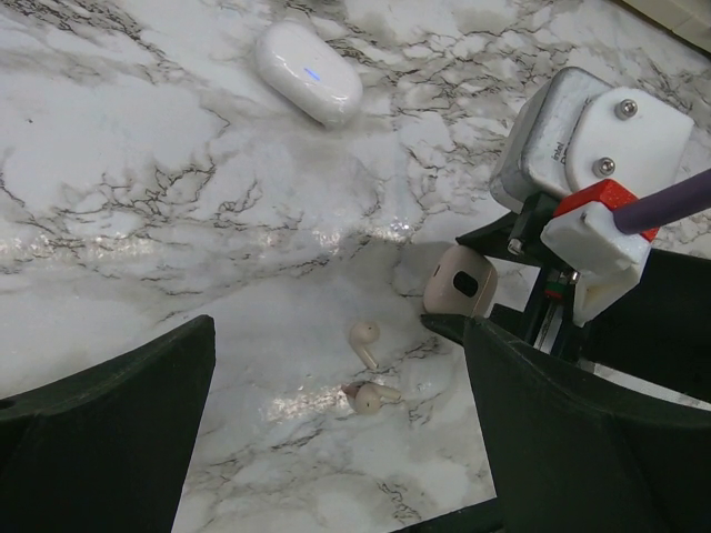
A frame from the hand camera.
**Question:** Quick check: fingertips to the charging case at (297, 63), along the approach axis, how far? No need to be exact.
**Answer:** 159 mm

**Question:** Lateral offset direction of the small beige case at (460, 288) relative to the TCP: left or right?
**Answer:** right

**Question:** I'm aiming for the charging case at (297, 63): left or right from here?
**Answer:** left

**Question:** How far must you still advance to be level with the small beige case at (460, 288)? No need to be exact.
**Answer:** 88 mm

